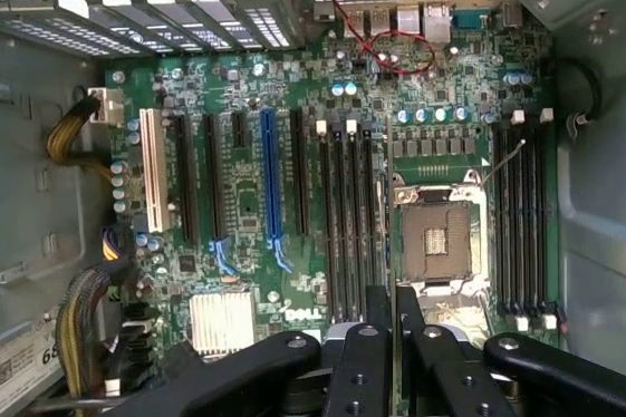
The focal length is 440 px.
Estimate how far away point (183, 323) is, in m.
0.325
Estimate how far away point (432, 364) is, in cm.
9.5
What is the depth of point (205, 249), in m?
0.322
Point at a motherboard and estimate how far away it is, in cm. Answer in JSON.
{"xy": [286, 182], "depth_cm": 31.8}
